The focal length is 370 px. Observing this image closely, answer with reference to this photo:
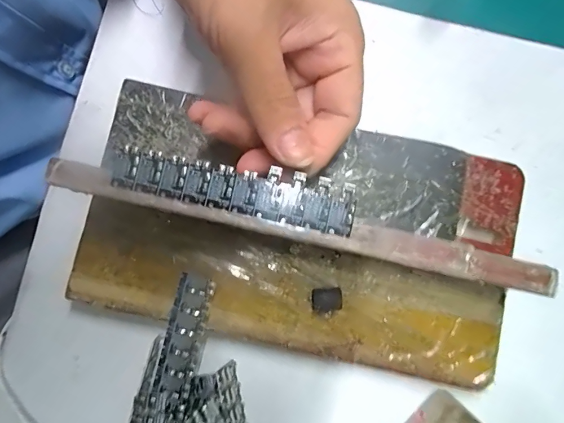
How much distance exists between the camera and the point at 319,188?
16.3cm

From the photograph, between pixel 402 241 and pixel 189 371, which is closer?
pixel 402 241

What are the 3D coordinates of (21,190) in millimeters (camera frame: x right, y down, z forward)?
(-188, -15, 268)

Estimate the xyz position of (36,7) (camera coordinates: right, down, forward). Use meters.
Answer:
(-0.143, -0.120, 0.218)

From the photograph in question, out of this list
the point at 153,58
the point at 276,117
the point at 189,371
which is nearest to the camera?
the point at 276,117

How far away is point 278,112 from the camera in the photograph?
0.155 m

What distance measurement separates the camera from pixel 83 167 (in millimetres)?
166

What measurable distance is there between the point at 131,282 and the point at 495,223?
20.5 centimetres

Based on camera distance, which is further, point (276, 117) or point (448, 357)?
point (448, 357)

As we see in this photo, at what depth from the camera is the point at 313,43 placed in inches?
6.41

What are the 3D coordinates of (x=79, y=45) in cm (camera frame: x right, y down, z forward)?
(-14.3, -11.7, 26.3)

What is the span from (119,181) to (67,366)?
126mm

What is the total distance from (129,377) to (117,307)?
4.5 cm

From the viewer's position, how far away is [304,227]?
16.3cm

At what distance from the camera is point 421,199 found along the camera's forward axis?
8.19 inches

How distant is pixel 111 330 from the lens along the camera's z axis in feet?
0.715

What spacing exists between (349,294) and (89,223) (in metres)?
0.150

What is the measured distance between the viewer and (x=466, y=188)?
21.0 centimetres

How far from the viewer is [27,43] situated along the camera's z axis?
226 mm

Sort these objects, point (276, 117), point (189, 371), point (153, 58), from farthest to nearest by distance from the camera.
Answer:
point (153, 58), point (189, 371), point (276, 117)

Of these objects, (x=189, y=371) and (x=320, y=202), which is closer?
(x=320, y=202)

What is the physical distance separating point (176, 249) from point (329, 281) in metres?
0.087

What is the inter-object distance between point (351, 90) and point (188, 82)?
0.377 ft
